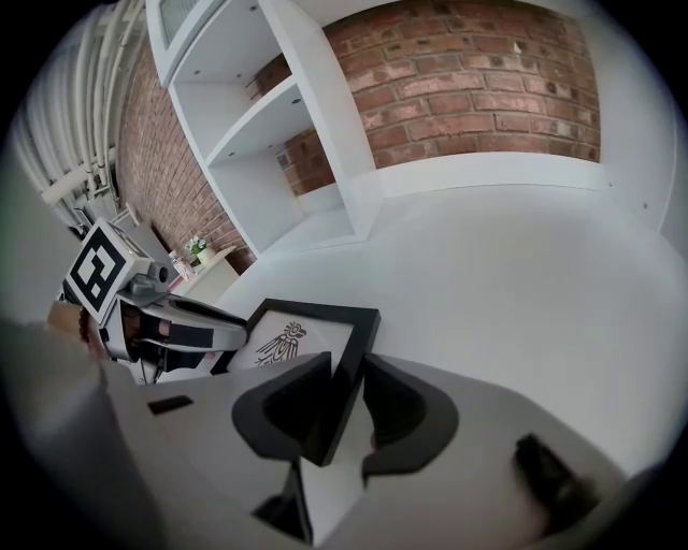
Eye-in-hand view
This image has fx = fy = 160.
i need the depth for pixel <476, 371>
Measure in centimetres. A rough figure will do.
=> approximately 8 centimetres
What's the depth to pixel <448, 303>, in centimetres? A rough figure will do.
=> approximately 12 centimetres
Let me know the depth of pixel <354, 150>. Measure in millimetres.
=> approximately 236 millimetres
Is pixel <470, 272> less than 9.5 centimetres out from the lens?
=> no
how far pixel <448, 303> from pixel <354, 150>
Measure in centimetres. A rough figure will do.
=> approximately 27 centimetres
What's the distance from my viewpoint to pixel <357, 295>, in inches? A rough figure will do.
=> approximately 7 inches
